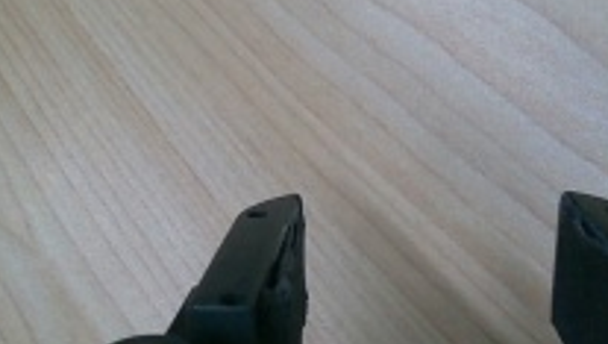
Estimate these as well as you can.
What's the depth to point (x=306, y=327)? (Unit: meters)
0.124 meters.
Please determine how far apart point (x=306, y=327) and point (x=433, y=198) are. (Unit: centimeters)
3.6 centimeters.
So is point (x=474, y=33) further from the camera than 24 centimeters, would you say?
No.
